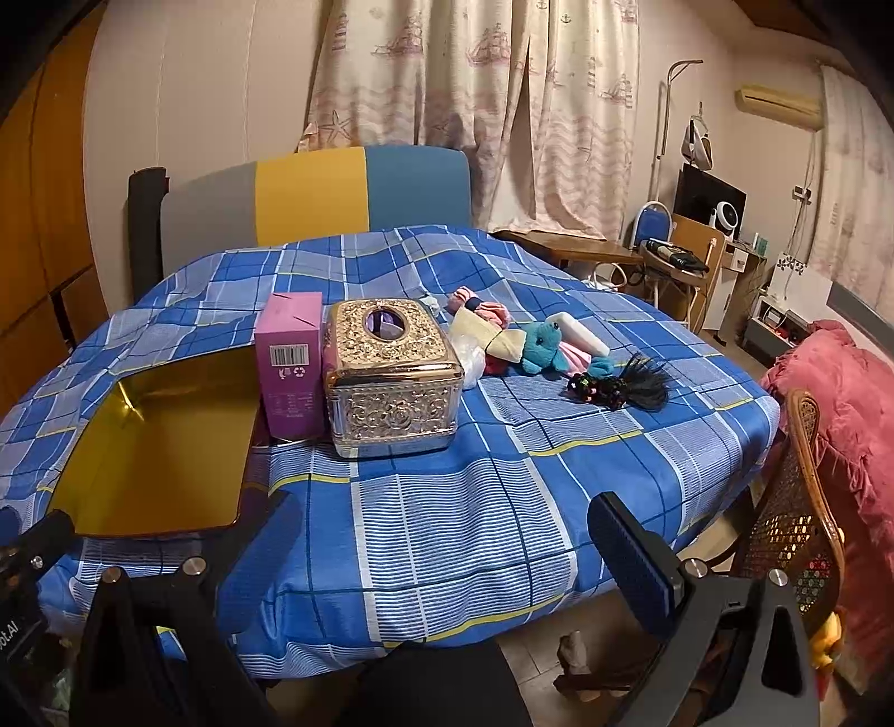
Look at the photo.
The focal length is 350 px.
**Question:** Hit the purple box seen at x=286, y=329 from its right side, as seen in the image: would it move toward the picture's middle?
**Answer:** no

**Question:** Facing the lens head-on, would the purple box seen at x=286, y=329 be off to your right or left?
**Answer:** right

